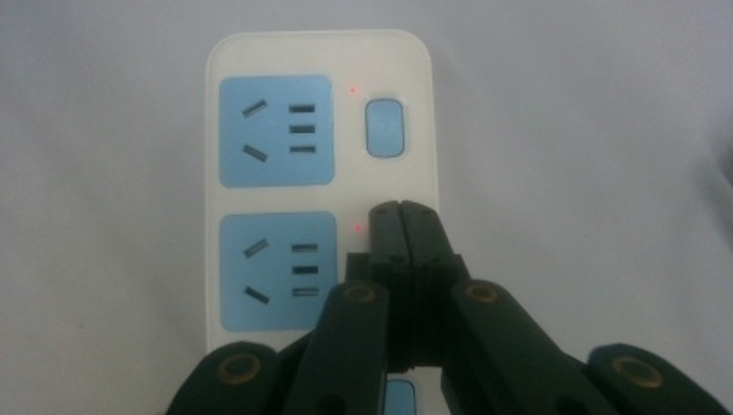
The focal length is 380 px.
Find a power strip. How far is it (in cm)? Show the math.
Position in the image: (322, 127)
Endpoints: (206, 191), (436, 191)
Apparent size = 436 - 206 = 230 px
True size ≈ 6.9 cm
Depth = focal length * true size / apparent size = 380 * 6.9 / 230 = 11.4 cm
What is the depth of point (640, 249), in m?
0.143
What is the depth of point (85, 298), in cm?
13.8
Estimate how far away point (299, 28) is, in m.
0.146
